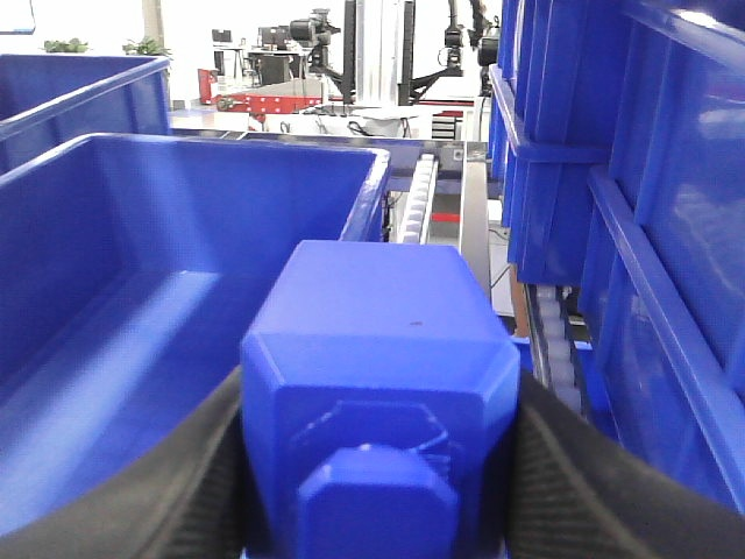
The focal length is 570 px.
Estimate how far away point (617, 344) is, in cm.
51.2
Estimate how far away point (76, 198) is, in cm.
62.3
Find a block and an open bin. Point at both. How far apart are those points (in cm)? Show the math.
Block: at (378, 337), depth ≈ 9.3 cm
Open bin: at (175, 234), depth ≈ 69.3 cm
Difference in the image plane ≈ 24.2 cm
Depth difference = 69.3 - 9.3 = 60.0 cm
Total distance = √(difference in the image plane² + depth difference²) = √(24.2² + 60.0²) = 64.7 cm
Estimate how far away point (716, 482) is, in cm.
30.9
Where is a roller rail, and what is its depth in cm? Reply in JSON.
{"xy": [417, 197], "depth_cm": 94.8}
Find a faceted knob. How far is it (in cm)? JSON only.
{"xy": [374, 501], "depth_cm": 7.7}
